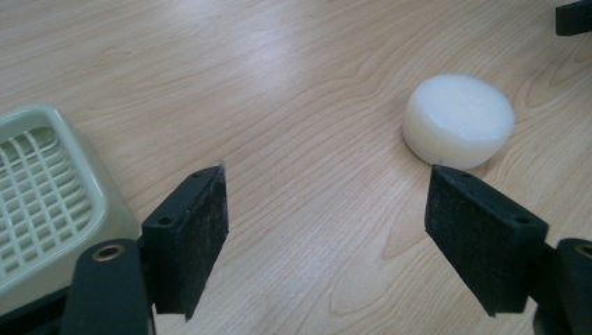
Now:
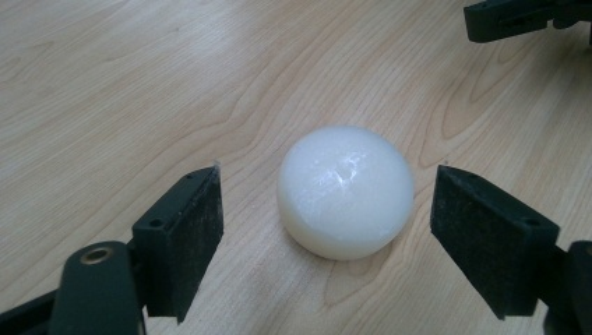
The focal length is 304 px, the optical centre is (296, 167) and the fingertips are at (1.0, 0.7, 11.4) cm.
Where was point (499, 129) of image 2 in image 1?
[576, 105]
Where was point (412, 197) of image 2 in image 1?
[513, 121]
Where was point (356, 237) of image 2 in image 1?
[474, 137]
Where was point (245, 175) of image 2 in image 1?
[370, 111]
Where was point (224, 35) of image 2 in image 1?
[346, 23]
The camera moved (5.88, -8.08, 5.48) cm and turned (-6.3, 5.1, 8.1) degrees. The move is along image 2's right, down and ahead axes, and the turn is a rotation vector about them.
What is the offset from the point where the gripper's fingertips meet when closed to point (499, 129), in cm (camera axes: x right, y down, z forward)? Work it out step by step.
Match in image 1: (576, 105)
Lens distortion: small
Without the rotation = (576, 105) rotated by (6.3, -5.1, -8.1) degrees = (525, 39)
Parallax in y = 39 - 129 = -90 px
Pixels from centre = 39 - 167 = -128 px
Depth = (focal length * move down - pixels from centre * move ahead) / parallax = (304 * (-8.08) - (-128) * 5.48) / (-90) = (-2456.32 - (-701.44)) / (-90) = -1754.88 / (-90) = 19.5 cm
Right of the camera = (x - centre x) * depth / focal length = (499 - 296) * 19.5 / 304 = 13.0 cm
Down from the camera = (y - centre y) * depth / focal length = (129 - 167) * 19.5 / 304 = -2.4 cm
From the fingertips = (right, down, depth) - fingertips = (13.0, -2.4, 19.5) - (1.0, 0.7, 11.4) = (12.0, -3.1, 8.1) cm
Between the fingers? no
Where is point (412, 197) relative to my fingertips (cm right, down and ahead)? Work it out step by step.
Match in image 1: (513, 121)
Lens distortion: small
Without the rotation = (513, 121) rotated by (6.3, -5.1, -8.1) degrees = (469, 62)
Parallax in y = 62 - 197 = -135 px
Pixels from centre = 62 - 167 = -105 px
Depth = (focal length * move down - pixels from centre * move ahead) / parallax = (304 * (-8.08) - (-105) * 5.48) / (-135) = (-2456.32 - (-575.4)) / (-135) = -1880.92 / (-135) = 13.9 cm
Right of the camera = (x - centre x) * depth / focal length = (412 - 296) * 13.9 / 304 = 5.3 cm
Down from the camera = (y - centre y) * depth / focal length = (197 - 167) * 13.9 / 304 = 1.4 cm
From the fingertips = (right, down, depth) - fingertips = (5.3, 1.4, 13.9) - (1.0, 0.7, 11.4) = (4.3, 0.7, 2.5) cm
Between the fingers? no
